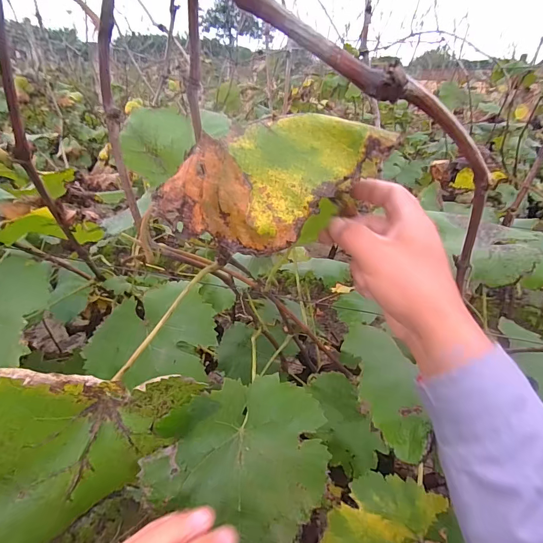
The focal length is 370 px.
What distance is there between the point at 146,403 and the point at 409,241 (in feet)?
0.89

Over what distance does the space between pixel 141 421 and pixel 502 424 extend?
0.30m

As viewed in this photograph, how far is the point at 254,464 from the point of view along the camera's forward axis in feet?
1.28

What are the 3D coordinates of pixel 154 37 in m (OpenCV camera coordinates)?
(-0.278, -0.557, 0.869)

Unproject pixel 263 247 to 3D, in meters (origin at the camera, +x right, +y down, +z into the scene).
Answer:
(-0.007, -0.019, 0.295)

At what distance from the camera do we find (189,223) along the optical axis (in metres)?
0.29

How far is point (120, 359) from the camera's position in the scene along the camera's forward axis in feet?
1.88

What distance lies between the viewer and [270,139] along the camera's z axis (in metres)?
0.30

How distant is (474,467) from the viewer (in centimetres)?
25.2

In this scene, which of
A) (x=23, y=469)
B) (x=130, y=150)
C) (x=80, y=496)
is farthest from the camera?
(x=130, y=150)

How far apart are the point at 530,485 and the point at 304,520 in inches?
9.05

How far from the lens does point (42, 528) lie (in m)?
0.33

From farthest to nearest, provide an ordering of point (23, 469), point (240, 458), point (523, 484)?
point (240, 458) → point (23, 469) → point (523, 484)

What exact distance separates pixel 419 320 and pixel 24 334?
1.466ft

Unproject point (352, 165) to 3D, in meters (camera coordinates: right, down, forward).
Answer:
(0.064, -0.084, 0.289)

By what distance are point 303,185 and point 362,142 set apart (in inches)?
2.15

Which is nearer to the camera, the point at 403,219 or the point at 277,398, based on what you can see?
the point at 403,219

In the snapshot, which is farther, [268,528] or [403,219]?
[268,528]

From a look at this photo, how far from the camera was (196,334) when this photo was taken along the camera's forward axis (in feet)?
1.86

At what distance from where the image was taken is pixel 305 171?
0.955 feet

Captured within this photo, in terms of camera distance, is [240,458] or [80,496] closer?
[80,496]

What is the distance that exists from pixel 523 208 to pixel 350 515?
1743mm

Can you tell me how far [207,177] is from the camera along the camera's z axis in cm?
29.8
